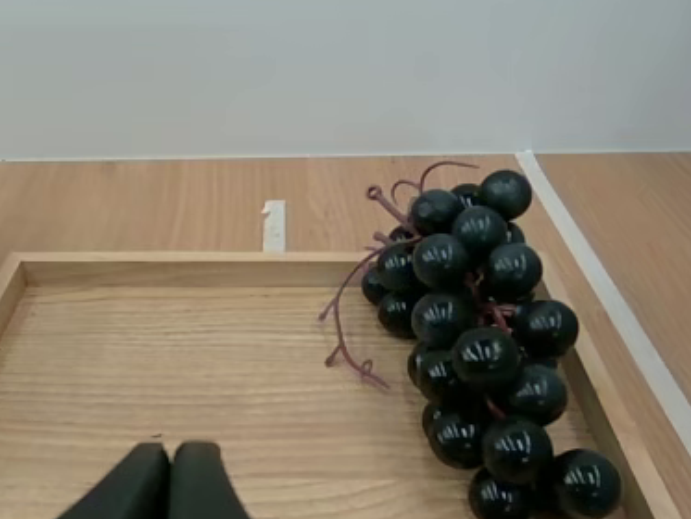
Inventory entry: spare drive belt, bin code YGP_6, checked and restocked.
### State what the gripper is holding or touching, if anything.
The gripper is not holding anything.

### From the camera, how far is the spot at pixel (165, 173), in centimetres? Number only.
46.2

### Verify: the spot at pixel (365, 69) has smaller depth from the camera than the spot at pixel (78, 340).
no

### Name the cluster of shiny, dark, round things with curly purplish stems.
A bunch of black grapes

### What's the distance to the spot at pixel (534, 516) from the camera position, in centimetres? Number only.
23.9

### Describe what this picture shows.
A bunch of shiny black grapes, likely artificial, lies at the right side of a shallow wooden tray on a wood-grain surface, with dark gripper fingertips at the bottom left.

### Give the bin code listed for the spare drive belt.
YGP_6

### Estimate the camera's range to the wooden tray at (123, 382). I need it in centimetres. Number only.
29.0

